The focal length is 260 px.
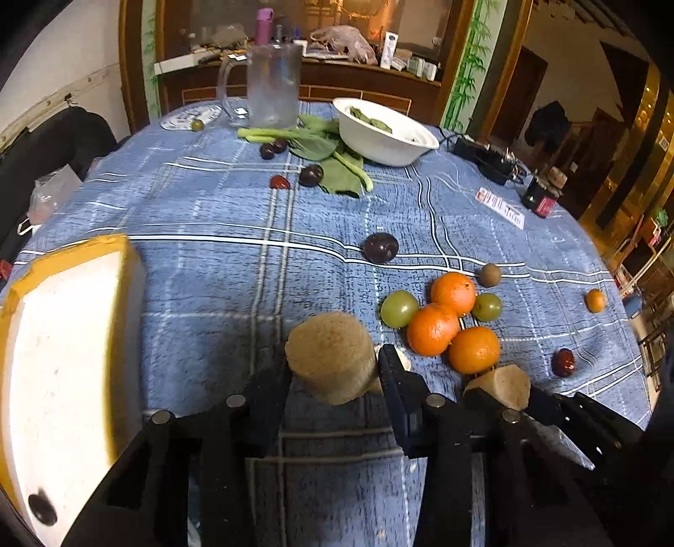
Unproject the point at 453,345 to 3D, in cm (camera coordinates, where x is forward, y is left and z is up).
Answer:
(14.9, -7.5, -3.9)

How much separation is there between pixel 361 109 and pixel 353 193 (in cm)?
18.2

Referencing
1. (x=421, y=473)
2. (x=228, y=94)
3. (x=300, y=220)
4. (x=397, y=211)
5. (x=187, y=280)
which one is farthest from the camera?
(x=228, y=94)

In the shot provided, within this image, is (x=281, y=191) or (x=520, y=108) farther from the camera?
(x=520, y=108)

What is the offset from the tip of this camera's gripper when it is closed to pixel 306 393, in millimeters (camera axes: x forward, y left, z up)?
(6, 16, -28)

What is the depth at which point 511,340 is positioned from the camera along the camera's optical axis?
0.176 metres

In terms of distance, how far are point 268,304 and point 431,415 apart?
0.406ft

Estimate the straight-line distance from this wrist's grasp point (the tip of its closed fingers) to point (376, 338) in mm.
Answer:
43

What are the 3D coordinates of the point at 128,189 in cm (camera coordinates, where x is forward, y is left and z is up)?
(21.8, 24.6, 11.1)

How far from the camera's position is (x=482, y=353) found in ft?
0.450

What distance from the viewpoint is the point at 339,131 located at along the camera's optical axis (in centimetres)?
32.6

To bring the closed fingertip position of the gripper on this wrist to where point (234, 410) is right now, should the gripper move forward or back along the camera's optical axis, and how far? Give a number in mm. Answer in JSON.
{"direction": "back", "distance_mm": 57}

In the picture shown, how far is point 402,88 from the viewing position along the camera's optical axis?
30.14 inches

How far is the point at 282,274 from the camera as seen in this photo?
0.181m

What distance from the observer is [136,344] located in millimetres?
125

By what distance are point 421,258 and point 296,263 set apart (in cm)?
10.7

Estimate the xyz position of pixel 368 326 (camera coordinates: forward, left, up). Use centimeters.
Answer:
(16.9, -2.2, -2.9)

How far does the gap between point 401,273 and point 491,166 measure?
32.5cm

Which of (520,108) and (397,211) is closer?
(397,211)

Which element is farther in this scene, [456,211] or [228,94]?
[228,94]

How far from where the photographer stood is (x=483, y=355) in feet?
0.450

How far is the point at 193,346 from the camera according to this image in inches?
5.55

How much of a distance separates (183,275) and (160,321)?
39 mm

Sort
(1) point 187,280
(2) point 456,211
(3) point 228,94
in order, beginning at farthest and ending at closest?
(3) point 228,94
(2) point 456,211
(1) point 187,280

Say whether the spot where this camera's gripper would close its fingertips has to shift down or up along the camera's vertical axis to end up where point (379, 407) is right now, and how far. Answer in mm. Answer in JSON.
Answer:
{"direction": "down", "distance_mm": 37}

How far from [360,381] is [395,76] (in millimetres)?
1049

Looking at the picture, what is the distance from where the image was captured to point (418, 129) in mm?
322
